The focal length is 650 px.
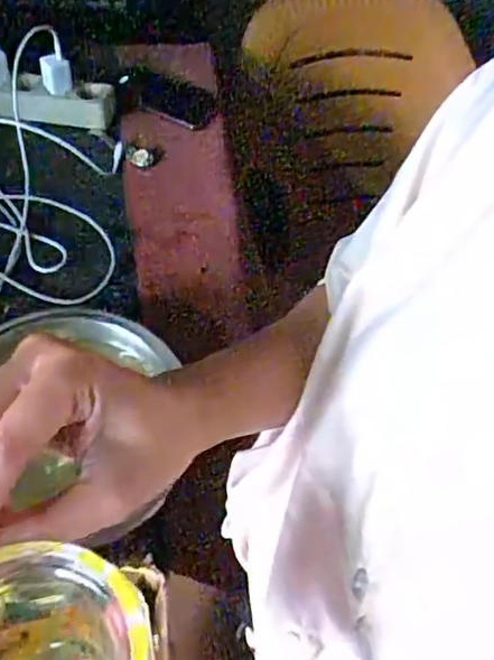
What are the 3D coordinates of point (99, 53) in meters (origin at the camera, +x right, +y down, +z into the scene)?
(-0.214, -0.401, 0.918)

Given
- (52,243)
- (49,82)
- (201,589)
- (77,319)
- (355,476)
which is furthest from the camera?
(49,82)

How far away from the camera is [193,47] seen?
91.8 cm

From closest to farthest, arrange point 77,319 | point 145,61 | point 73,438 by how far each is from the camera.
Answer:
point 73,438, point 77,319, point 145,61

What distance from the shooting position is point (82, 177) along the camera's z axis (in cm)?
79.0

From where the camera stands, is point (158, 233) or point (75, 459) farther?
point (158, 233)

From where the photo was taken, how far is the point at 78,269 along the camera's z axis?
28.73 inches

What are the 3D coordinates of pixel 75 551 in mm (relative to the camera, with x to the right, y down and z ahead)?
(-56, 72, 212)

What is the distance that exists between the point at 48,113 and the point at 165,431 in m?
0.733

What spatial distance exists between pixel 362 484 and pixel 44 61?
0.752 metres

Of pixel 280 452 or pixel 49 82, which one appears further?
pixel 49 82

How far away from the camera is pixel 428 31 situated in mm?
978

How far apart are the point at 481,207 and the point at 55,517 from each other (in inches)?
8.03

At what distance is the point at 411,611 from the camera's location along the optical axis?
25.8cm

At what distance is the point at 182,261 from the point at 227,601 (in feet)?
1.319

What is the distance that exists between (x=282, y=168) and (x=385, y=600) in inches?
26.36

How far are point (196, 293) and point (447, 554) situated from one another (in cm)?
52.8

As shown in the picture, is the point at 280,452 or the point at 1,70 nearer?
the point at 280,452

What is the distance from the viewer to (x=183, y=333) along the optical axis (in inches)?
28.82

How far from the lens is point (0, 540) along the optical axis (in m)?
0.212

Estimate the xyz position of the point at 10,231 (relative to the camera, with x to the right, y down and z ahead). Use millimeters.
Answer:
(-281, -117, 758)

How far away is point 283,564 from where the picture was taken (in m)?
0.329

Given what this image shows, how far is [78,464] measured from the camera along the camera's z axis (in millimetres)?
227
